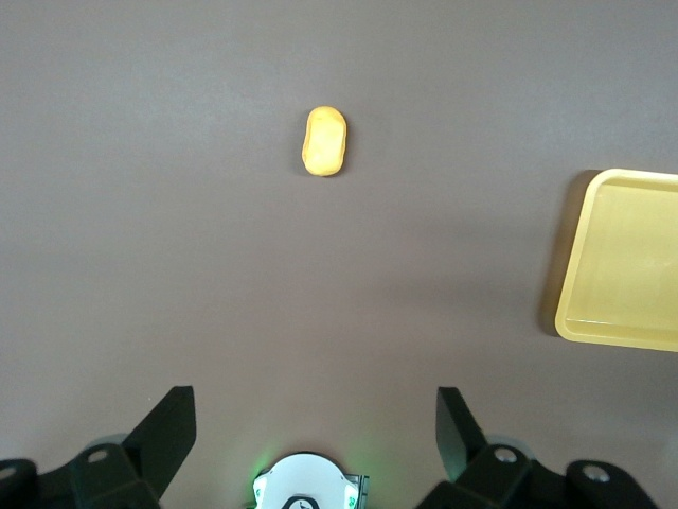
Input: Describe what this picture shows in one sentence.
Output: A robot gripper with black fingers is above a plain grey surface that holds a small yellow, potato-like object and a pale yellow tray at the right edge.
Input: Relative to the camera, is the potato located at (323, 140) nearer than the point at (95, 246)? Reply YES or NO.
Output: YES
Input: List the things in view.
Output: Yellow potato-like object, yellow tray, black gripper fingers, white rounded device
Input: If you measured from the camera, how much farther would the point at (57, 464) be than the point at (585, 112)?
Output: 17.2 cm behind.
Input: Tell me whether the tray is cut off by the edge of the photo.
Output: Yes, it is.
